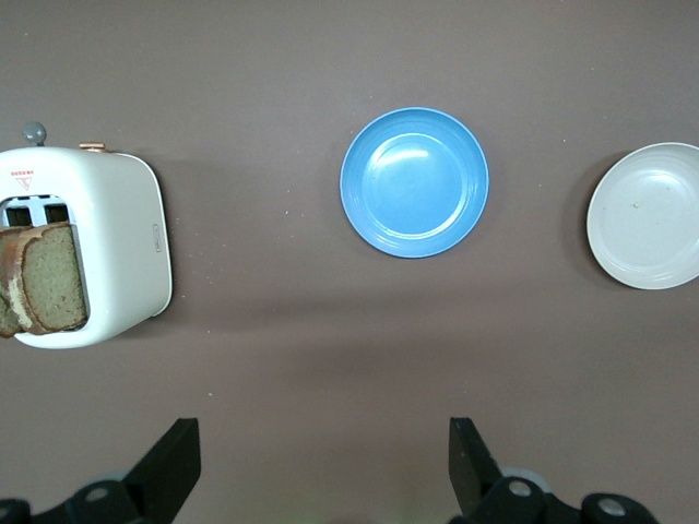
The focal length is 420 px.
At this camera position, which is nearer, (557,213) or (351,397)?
(557,213)

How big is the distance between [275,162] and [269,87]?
9.9 centimetres

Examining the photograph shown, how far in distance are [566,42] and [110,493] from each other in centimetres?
66.4

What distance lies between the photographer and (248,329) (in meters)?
0.63

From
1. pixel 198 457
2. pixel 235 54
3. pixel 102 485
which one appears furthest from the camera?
pixel 235 54

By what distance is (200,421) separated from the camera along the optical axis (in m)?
0.66

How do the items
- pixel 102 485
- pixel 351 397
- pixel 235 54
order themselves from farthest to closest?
1. pixel 351 397
2. pixel 235 54
3. pixel 102 485

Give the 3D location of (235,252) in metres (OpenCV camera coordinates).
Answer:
(-0.170, -0.020, 0.611)

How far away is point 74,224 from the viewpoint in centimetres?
45.0

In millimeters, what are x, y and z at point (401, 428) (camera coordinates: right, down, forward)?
(75, 249, 651)

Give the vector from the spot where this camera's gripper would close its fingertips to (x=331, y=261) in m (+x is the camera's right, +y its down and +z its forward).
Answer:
(-0.021, -0.070, 0.446)

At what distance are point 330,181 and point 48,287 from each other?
0.35 meters

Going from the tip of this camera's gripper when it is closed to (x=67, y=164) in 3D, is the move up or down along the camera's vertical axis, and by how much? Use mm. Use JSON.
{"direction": "up", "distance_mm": 170}

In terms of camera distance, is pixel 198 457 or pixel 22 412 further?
pixel 22 412

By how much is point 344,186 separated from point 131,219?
270mm

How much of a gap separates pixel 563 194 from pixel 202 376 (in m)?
0.59

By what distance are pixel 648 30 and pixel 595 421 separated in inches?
21.80

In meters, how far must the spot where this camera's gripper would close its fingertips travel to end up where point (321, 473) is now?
0.57

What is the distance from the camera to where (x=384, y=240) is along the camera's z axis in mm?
592

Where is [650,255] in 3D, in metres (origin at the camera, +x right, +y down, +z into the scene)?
(0.416, -0.015, 0.587)

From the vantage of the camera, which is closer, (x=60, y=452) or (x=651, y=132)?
(x=651, y=132)

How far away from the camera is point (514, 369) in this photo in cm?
63.0

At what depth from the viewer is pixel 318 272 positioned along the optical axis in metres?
0.61

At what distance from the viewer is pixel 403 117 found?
55.8 cm

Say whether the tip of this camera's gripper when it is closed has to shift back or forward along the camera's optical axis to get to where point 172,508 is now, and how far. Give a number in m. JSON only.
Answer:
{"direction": "back", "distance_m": 0.038}

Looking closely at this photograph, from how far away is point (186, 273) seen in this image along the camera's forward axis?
619 millimetres

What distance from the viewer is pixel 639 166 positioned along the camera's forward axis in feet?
1.85
